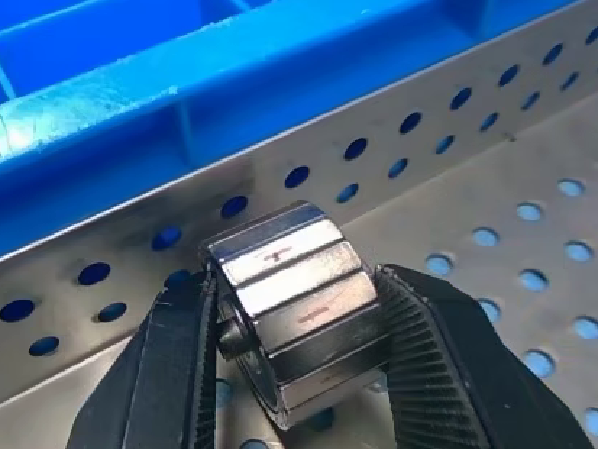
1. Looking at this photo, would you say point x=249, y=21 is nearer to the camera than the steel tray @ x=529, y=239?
Yep.
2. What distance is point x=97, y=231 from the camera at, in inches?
3.7in.
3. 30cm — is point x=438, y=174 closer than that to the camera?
Yep.
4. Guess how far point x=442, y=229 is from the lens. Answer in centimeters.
15.0cm.
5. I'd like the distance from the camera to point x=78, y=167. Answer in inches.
3.6in.
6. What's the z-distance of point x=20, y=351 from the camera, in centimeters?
10.8cm.
